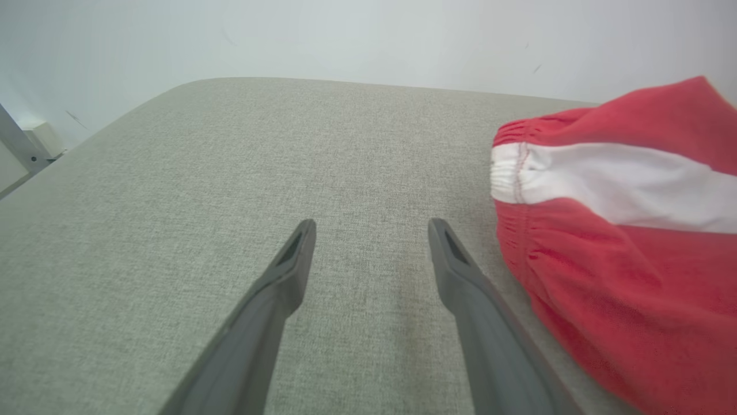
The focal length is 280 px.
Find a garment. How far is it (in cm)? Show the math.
Pixel: (615, 172)
Edge pixels: (614, 100), (614, 392)
Size in pixels = 392 - 100 = 292 px
True size ≈ 12.1 cm
Depth = focal length * true size / size in pixels = 280 * 12.1 / 292 = 11.6 cm
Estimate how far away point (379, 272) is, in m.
0.157
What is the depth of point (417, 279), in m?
0.155
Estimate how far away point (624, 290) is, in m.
0.099
